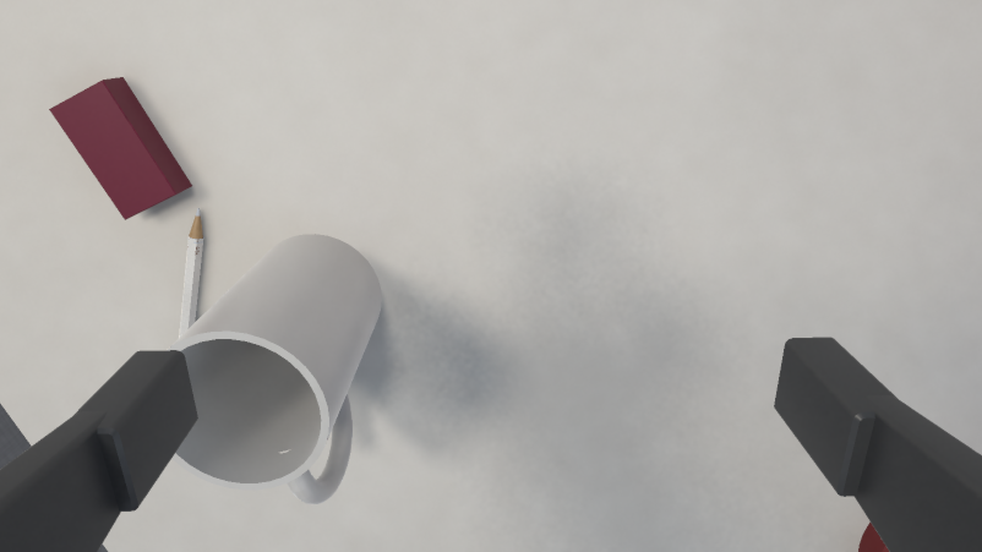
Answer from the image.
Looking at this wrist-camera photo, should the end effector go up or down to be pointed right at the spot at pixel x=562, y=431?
Down.
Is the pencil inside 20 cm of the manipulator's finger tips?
No.
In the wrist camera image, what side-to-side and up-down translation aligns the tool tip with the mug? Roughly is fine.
Left by 10 cm; down by 11 cm.
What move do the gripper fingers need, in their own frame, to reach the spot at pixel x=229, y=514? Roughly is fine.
Left by 15 cm; down by 23 cm; forward by 22 cm.
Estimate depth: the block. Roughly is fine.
29 cm.
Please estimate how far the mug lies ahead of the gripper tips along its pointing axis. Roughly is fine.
17 cm.
